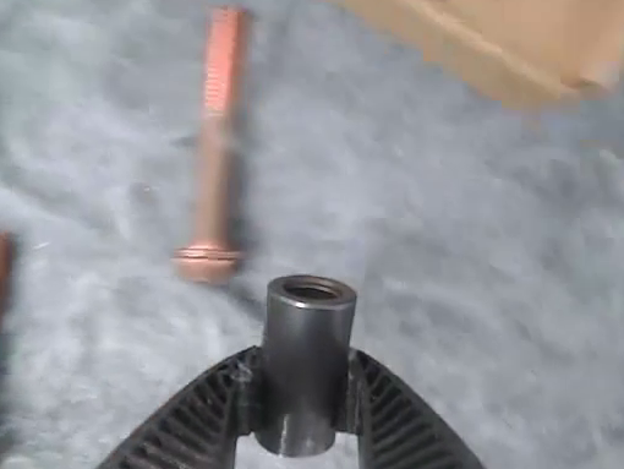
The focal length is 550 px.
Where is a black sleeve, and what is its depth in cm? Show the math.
Location: (306, 337)
Edges: (298, 455), (312, 276)
Span in pixels = √((312 - 298)² + (455 - 276)²) = 180 px
True span ≈ 3.8 cm
Distance from the camera = focal length · true span / span in pixels = 550 · 3.8 / 180 = 11.6 cm
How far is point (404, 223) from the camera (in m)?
0.166
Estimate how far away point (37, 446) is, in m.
0.168
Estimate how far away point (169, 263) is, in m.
0.164
